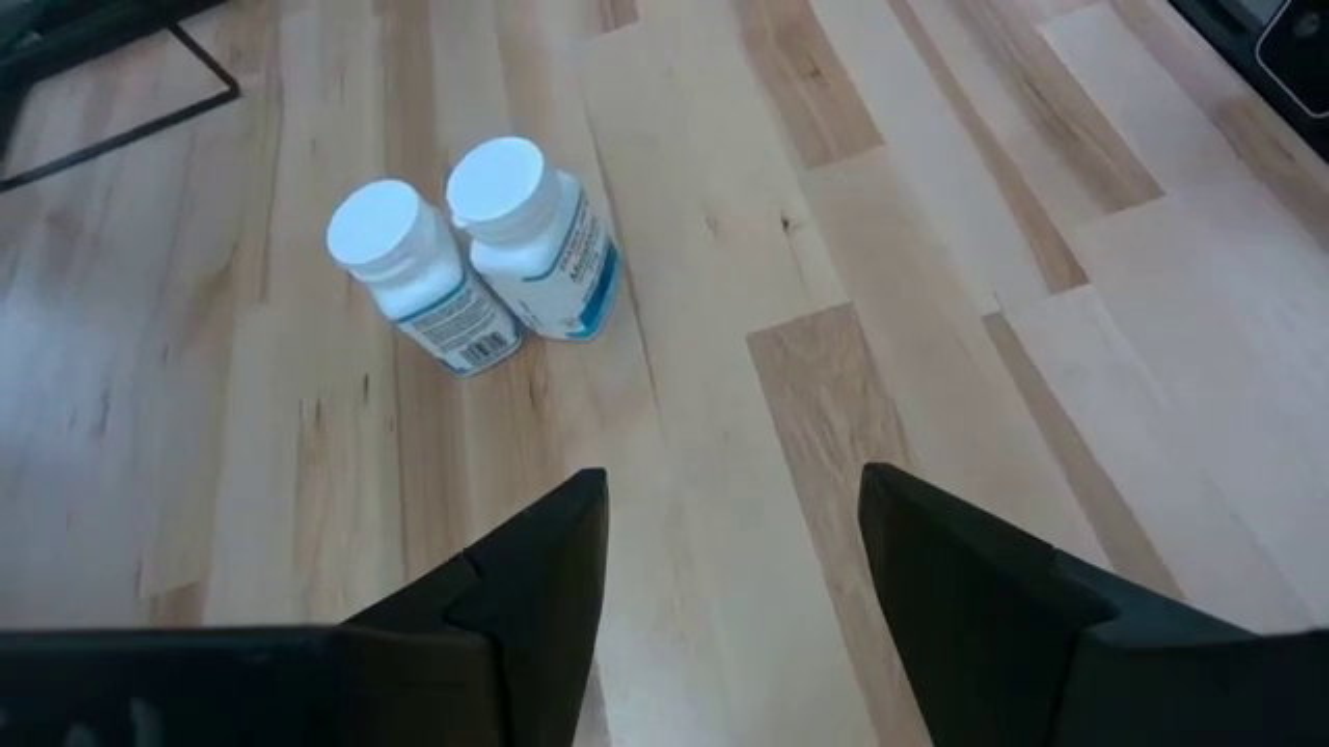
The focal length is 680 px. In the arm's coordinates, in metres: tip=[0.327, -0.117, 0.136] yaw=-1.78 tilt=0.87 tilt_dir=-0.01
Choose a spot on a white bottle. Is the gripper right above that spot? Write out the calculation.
White bottle: pixel (389, 239)
Where the gripper would land: (797, 628)
Error right in the image ≈ -0.129 m
Error up in the image ≈ 0.127 m
Image right, in the arm's axes = (cos(yaw), sin(yaw)) = (cos(-1.78), sin(-1.78)) = (-0.208, -0.978)
Image up, in the arm's axes = (-sin(yaw), cos(yaw)) = (0.978, -0.208)
Move = error right * image right + error up * image up = -0.129 * (-0.208, -0.978) + 0.127 * (0.978, -0.208) = (0.151, 0.100) m
New position = tip + move = (0.327, -0.117) + (0.151, 0.100) = (0.478, -0.017) m
Distance to move = sqrt(0.151^2 + 0.100^2) = 0.181 m
Lined up (within 0.02 m)? 0.181 >= 0.02, so no
